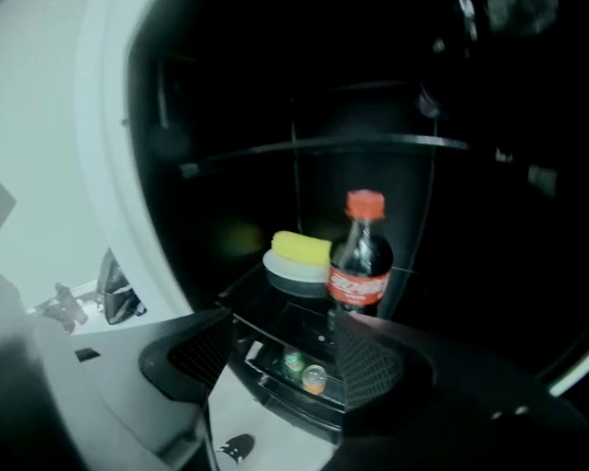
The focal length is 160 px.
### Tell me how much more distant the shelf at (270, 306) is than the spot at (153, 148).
11.7 cm

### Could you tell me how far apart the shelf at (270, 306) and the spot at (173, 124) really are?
28.5 cm

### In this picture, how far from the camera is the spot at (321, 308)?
24.3 cm

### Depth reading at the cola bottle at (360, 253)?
13.3 cm

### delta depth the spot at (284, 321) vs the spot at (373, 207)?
9.8 cm

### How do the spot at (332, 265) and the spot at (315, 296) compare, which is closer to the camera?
The spot at (332, 265)

